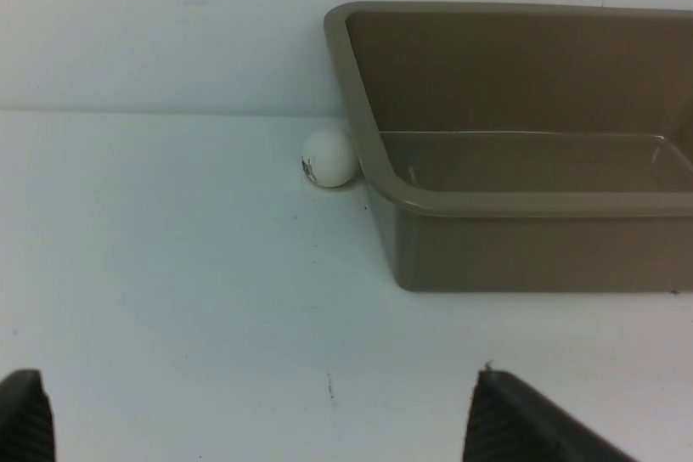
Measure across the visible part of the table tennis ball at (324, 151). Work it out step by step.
Real size ~ 4.1 cm
Edges: (316, 131), (339, 187)
Apparent size = sqrt((339 - 316)**2 + (187 - 131)**2) = 61 px
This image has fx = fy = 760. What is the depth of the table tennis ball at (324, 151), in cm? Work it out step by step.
Depth = focal length * real size / apparent size = 760 * 4.1 / 61 = 51.1 cm
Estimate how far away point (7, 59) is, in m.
0.55
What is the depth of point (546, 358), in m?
0.42
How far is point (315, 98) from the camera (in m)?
0.59
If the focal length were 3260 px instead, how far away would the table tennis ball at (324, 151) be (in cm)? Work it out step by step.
Depth = focal length * real size / apparent size = 3260 * 4.1 / 61 = 219.1 cm
